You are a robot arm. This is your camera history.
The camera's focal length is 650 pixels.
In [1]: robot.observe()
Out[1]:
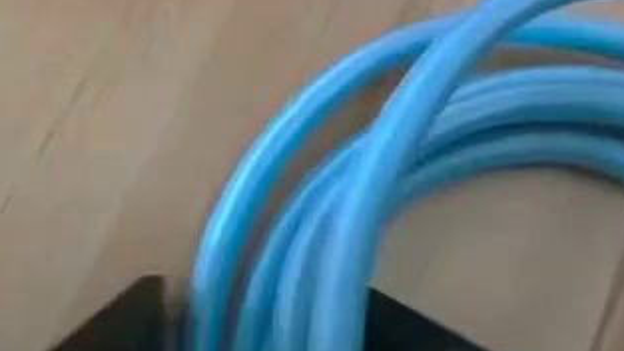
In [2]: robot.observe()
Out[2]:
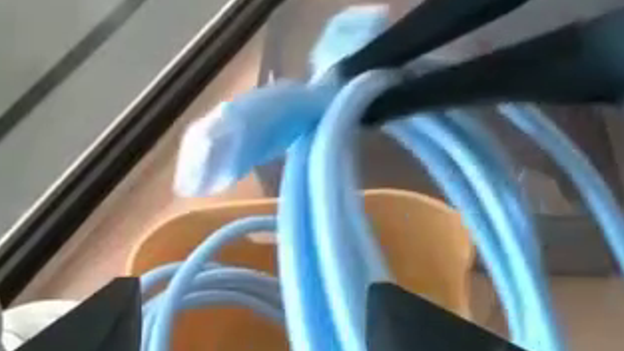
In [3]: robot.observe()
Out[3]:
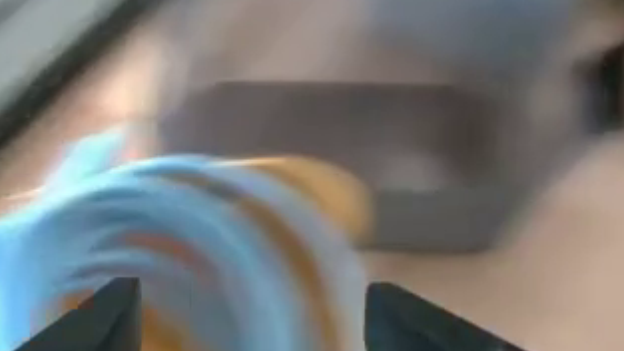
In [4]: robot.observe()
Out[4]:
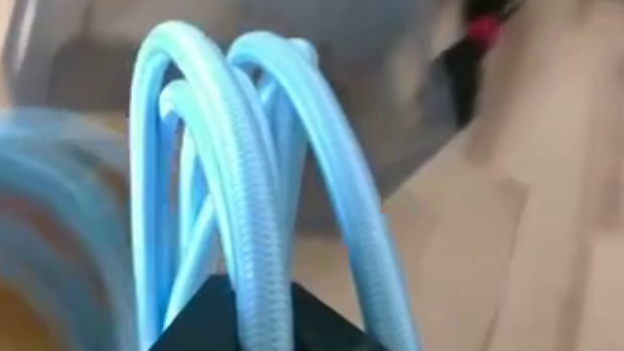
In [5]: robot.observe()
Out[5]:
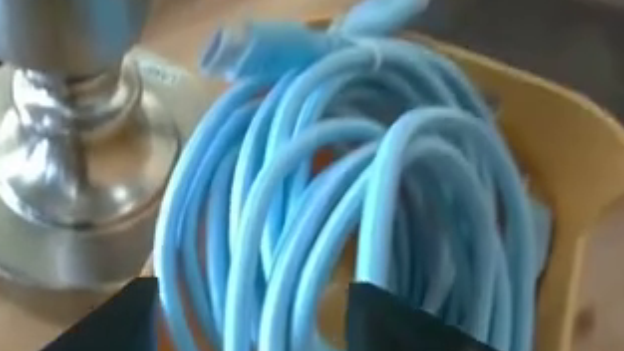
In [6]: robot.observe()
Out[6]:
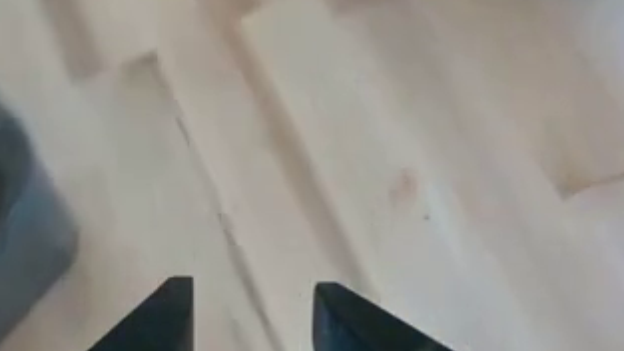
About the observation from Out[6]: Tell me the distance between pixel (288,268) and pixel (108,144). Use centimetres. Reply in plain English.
That's roughly 10.1 centimeters.
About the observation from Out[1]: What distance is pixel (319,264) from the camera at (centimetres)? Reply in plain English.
9.0 centimeters from the camera.
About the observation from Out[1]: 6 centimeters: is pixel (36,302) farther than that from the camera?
Yes.
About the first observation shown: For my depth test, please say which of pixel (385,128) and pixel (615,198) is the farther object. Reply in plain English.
It's pixel (615,198).
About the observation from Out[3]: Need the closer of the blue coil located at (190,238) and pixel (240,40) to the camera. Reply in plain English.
The closer one is the blue coil located at (190,238).
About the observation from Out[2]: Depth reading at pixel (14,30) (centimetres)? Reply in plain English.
Around 206.6 centimeters.
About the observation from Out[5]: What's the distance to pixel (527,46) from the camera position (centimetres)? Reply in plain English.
Pixel (527,46) sits about 39.6 centimeters away.
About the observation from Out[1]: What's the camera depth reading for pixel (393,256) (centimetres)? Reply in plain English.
Pixel (393,256) sits about 11.5 centimeters away.
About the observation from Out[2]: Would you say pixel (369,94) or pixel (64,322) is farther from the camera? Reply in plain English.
I'd go with pixel (369,94).
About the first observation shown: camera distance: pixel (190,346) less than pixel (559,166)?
Yes.
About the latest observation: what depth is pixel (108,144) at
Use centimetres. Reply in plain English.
Somewhere near 29.0 centimeters.
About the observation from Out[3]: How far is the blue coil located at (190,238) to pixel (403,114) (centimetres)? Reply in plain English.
Somewhere around 19.0 centimeters.
